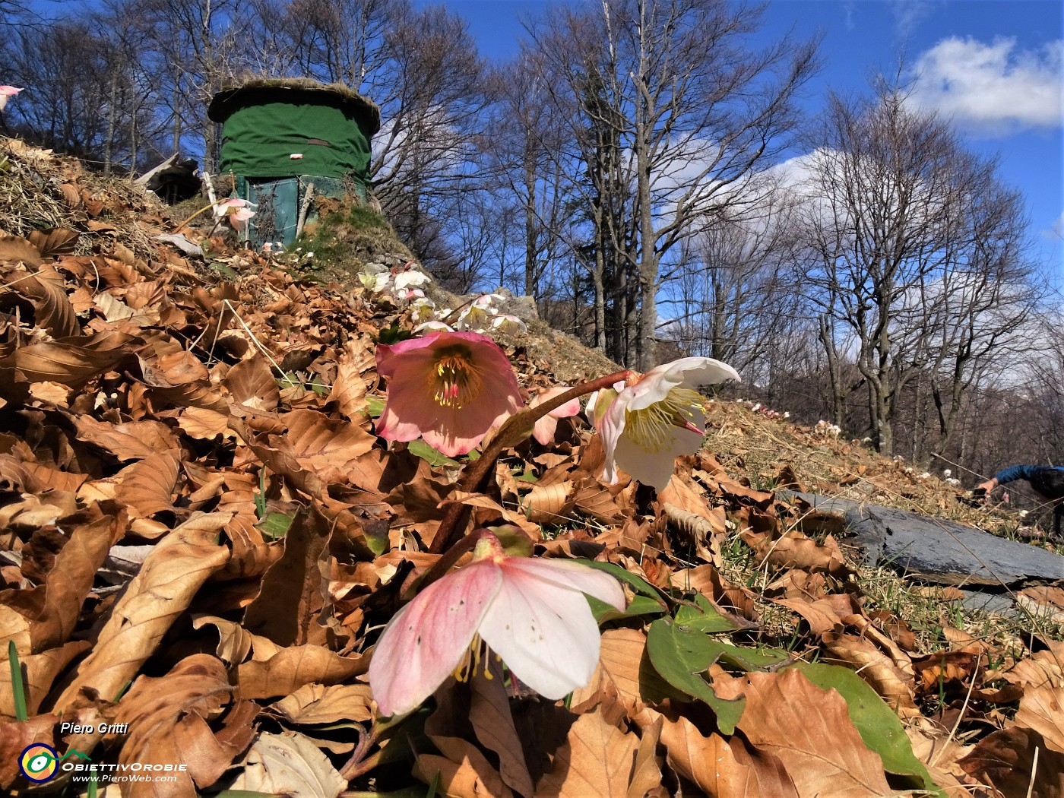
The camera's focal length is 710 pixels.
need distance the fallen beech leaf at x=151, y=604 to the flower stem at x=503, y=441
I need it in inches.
4.2 inches
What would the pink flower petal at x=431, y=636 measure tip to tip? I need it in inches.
1.5 inches
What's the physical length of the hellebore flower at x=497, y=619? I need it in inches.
2.2 inches
